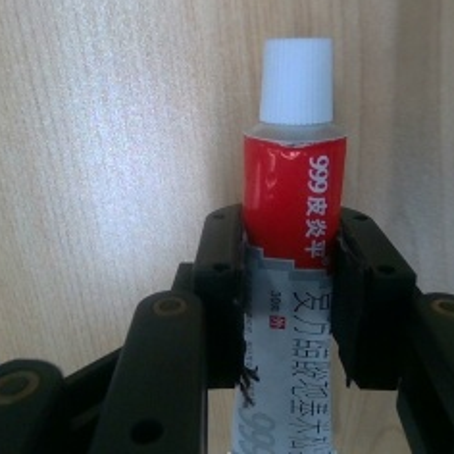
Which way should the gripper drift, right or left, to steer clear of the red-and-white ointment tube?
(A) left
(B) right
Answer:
(A) left
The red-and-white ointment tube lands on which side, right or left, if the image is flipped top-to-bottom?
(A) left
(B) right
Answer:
(B) right
